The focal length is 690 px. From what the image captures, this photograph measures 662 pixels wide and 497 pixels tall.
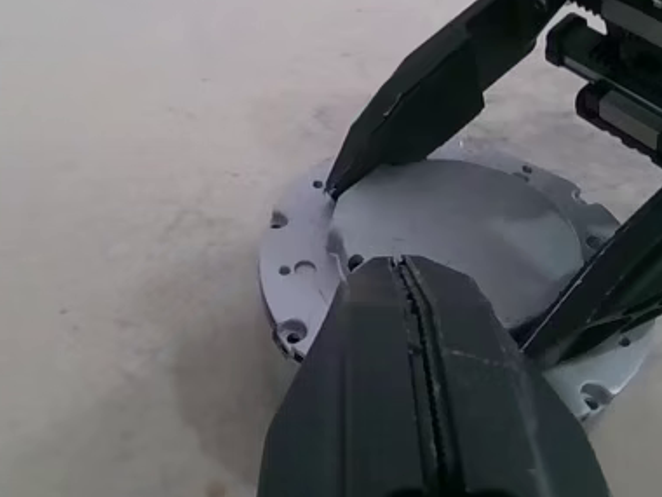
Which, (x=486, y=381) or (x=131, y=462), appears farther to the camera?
(x=131, y=462)

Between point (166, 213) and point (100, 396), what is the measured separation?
7.4 cm

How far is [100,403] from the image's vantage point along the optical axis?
175 millimetres

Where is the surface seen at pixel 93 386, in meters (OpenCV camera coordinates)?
(-0.061, 0.035, 0.178)

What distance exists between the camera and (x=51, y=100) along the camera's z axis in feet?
0.928

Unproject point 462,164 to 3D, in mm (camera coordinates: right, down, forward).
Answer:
(37, -24, 193)

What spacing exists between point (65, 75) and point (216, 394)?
0.189m

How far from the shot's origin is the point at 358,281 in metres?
0.085

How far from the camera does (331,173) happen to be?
186 mm

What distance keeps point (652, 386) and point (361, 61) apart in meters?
0.194

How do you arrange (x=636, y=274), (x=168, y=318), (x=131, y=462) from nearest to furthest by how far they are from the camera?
(x=636, y=274) < (x=131, y=462) < (x=168, y=318)

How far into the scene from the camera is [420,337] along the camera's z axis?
72 millimetres

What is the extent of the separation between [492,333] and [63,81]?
272mm

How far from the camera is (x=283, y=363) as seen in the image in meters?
0.186

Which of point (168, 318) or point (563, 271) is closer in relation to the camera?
point (563, 271)

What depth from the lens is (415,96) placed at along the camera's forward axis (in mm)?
180

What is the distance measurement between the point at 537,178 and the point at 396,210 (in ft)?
0.138

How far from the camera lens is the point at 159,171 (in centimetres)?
24.7

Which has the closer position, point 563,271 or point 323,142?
point 563,271

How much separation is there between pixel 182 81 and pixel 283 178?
0.280 feet

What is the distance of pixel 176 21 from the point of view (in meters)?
0.342

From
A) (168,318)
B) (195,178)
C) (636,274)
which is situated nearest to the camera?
(636,274)

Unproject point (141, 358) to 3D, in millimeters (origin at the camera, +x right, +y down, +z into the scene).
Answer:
(-51, 29, 186)
